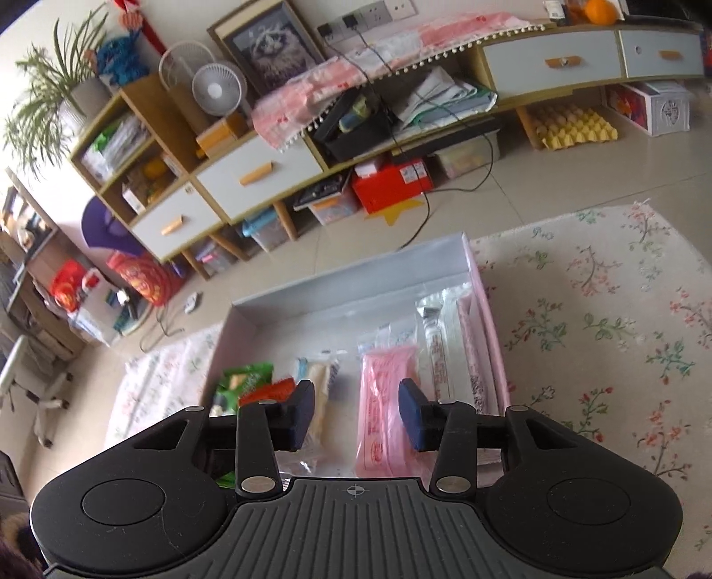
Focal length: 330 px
Query: what's the real distance the spot at (351,158) to the smooth pink packet located at (387,401)
Result: About 0.846 m
Query: Which one is more distant from the lens: the smooth pink packet located at (387,401) or the spot at (161,252)?
Result: The spot at (161,252)
Query: Determine the distance from the spot at (136,349) to the spot at (335,451).
Result: About 1.454 m
Query: distance camera the spot at (136,349)
Result: About 1.278 m
Query: What's the range from the camera to the spot at (171,454)?
Result: About 0.059 m
Query: The spot at (172,304) or the spot at (368,244), farther from camera?
Result: The spot at (172,304)
